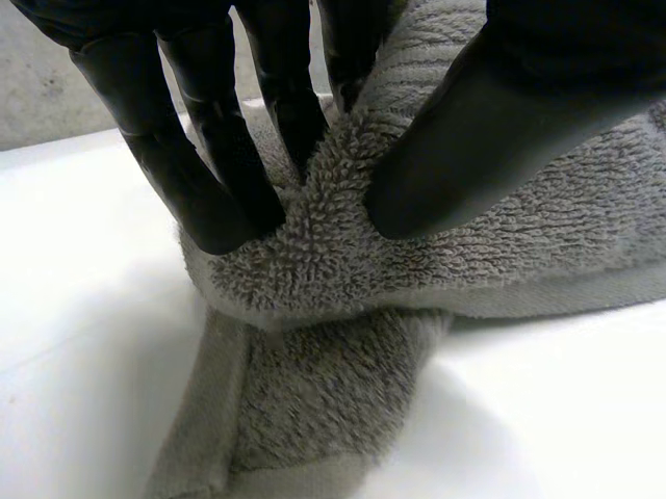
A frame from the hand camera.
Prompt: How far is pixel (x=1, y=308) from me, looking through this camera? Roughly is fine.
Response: In this image, the depth of pixel (x=1, y=308) is roughly 8 inches.

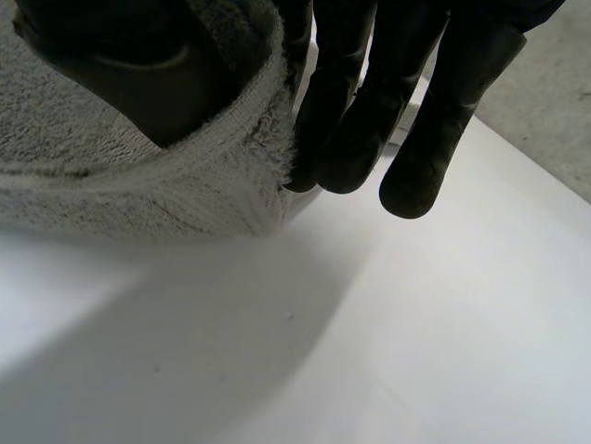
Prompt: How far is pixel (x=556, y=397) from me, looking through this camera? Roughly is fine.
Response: In this image, the depth of pixel (x=556, y=397) is roughly 11 inches.

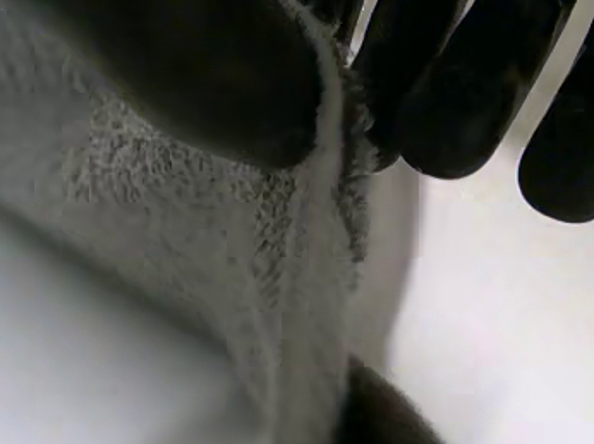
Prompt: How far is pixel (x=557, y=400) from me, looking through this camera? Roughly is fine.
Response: In this image, the depth of pixel (x=557, y=400) is roughly 15 inches.

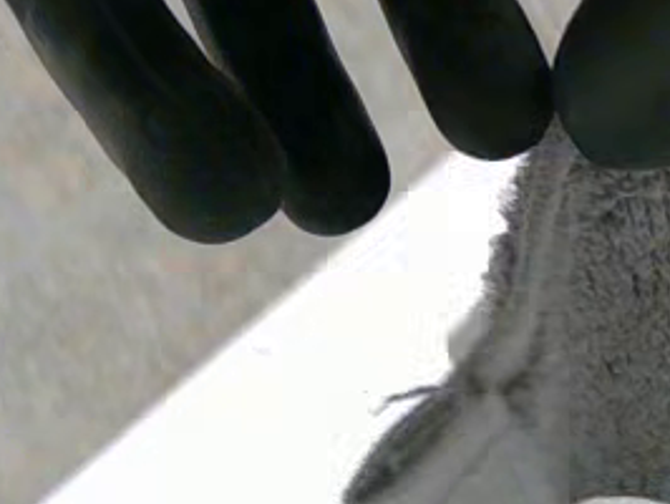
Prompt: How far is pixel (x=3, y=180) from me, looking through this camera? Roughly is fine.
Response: In this image, the depth of pixel (x=3, y=180) is roughly 23 inches.

